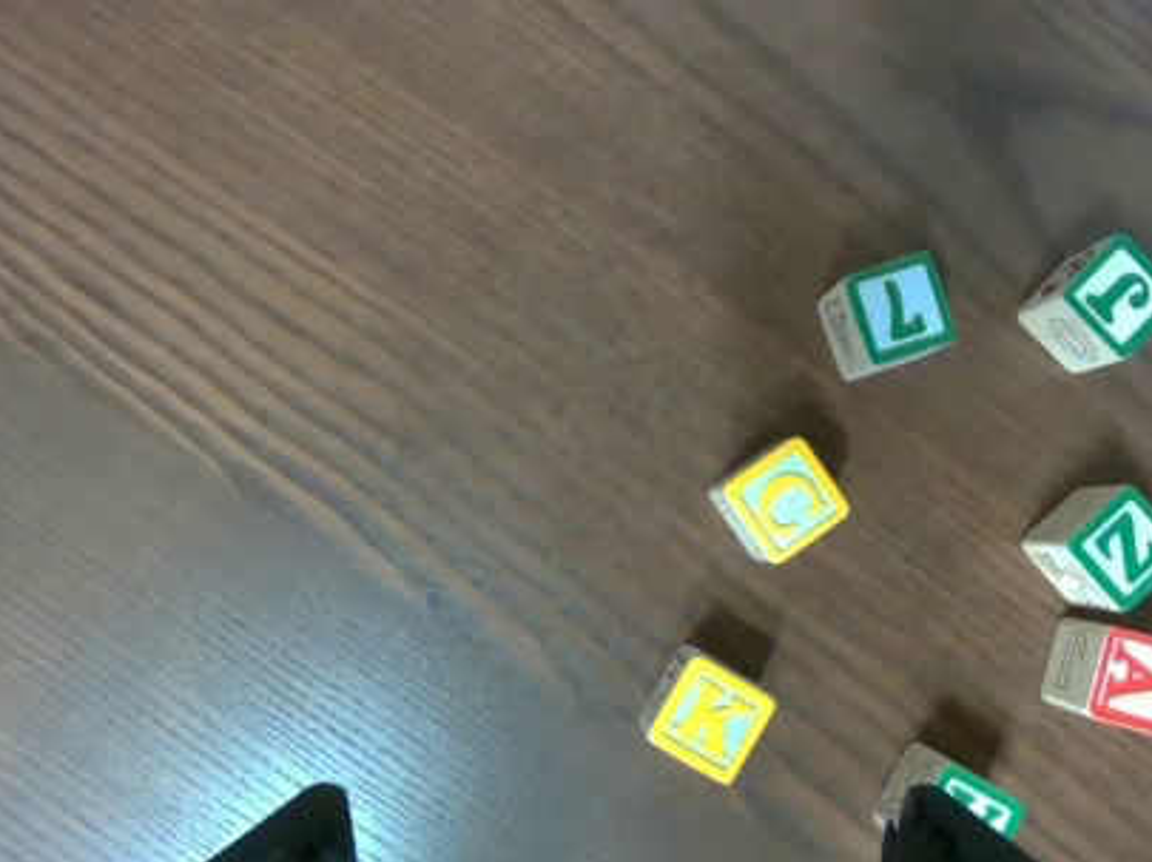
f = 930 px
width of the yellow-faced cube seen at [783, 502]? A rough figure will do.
Looks like 33 millimeters.
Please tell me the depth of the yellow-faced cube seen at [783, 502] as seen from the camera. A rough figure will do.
Estimated at 283 millimeters.
